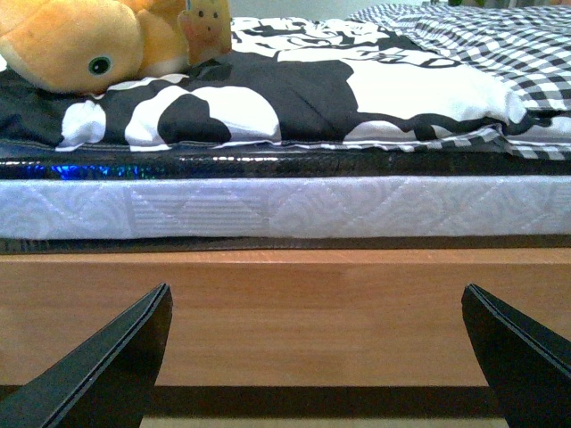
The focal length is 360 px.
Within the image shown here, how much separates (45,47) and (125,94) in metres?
0.063

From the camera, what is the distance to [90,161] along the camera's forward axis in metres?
0.266

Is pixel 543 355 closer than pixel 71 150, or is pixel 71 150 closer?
pixel 543 355

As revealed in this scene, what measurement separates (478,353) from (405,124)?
0.210 m

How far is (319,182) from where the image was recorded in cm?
27.5

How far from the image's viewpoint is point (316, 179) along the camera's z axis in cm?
27.5

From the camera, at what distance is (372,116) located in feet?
0.891

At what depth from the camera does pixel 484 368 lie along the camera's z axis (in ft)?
0.295

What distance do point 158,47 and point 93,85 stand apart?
6.7 centimetres

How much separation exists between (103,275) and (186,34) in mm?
230

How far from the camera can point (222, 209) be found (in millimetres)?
284

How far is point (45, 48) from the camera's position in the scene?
26.7 cm

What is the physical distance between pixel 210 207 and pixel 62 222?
12.1 cm

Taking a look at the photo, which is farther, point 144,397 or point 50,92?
point 50,92

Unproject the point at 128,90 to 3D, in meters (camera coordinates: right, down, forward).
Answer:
(-0.131, -0.106, 0.293)

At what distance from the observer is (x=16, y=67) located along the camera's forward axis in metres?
0.275

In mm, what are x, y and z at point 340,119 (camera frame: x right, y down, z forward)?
(42, -75, 270)

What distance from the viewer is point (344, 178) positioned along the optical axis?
0.276m

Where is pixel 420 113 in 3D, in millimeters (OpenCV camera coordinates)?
(104, -80, 272)

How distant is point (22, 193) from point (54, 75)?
0.098 m

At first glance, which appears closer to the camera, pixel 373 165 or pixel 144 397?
pixel 144 397
